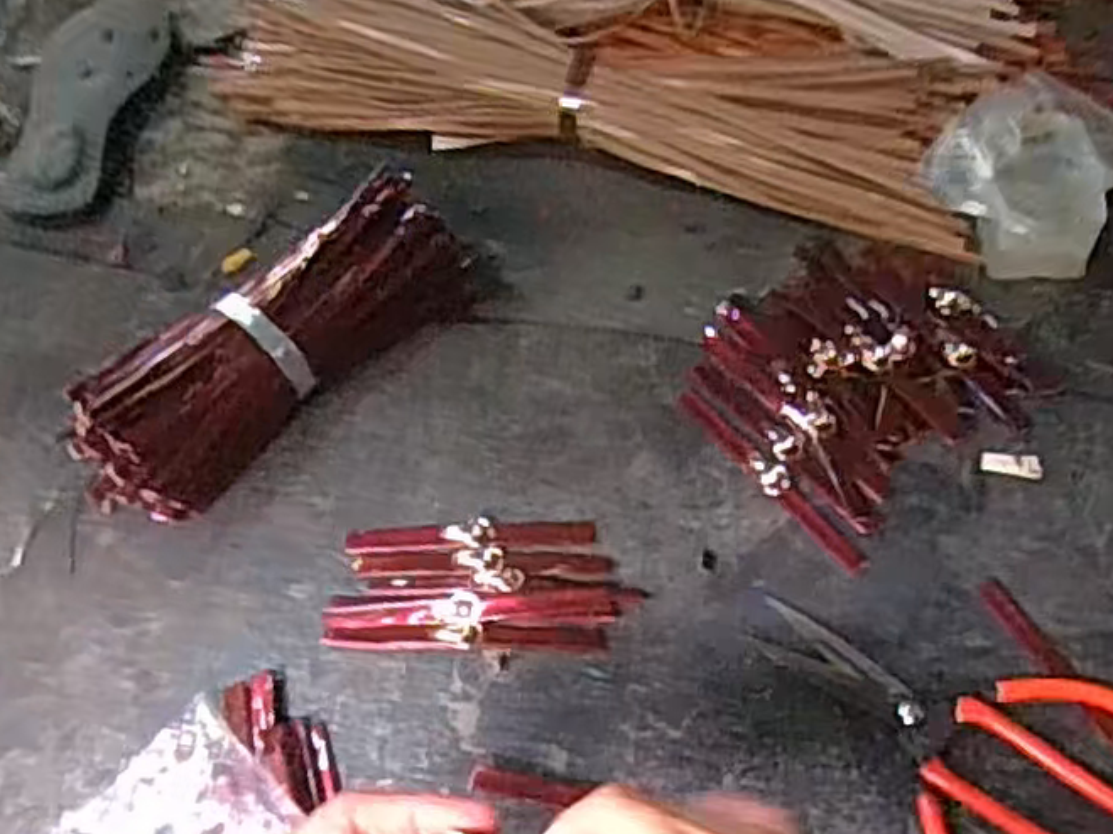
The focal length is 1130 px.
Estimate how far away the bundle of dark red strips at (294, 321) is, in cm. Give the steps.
Opposite edges: (90, 494), (457, 236)
Real size ≈ 26.6 cm
Size in pixels = sqrt((457 - 90)^2 + (494 - 236)^2) = 449 px
Distance = focal length * real size / size in pixels = 1130 * 26.6 / 449 = 66.9 cm
